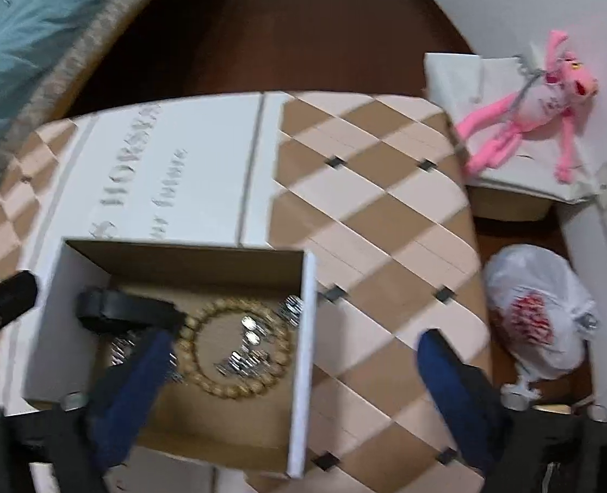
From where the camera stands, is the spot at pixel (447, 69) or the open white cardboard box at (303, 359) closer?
open white cardboard box at (303, 359)

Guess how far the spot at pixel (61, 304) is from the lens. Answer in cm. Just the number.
19.0

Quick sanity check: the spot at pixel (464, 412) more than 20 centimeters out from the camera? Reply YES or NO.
NO.

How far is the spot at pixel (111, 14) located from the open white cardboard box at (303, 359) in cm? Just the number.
89.5

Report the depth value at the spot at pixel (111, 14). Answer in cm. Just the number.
58.2

